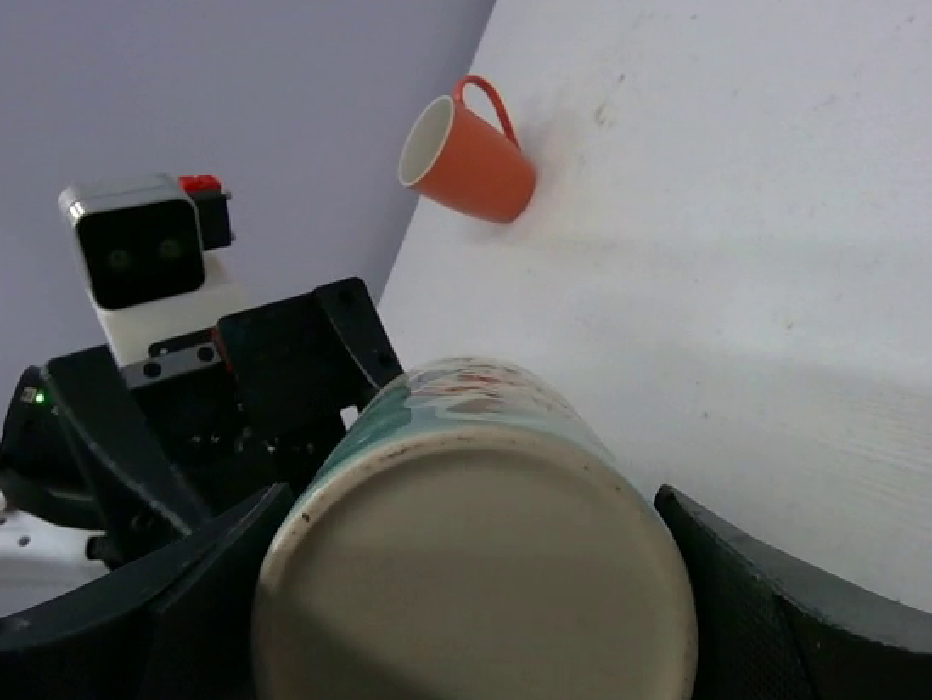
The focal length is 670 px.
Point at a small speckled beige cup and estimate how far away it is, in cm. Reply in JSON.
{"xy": [474, 614], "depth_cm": 10.5}
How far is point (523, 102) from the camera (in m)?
0.662
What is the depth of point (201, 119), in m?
0.705
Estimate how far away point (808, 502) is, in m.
0.315
